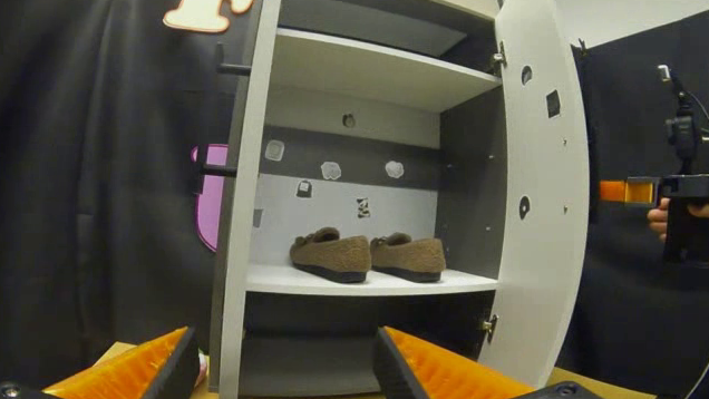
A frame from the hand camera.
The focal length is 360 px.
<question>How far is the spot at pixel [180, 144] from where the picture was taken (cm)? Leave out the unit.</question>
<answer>74.9</answer>
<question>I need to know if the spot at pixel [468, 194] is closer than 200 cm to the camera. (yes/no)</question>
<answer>Yes</answer>
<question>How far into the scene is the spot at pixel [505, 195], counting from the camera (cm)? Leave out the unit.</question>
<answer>62.5</answer>
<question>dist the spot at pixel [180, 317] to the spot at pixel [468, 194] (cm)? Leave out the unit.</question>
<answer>75.1</answer>
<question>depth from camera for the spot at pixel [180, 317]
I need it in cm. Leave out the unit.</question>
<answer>76.2</answer>
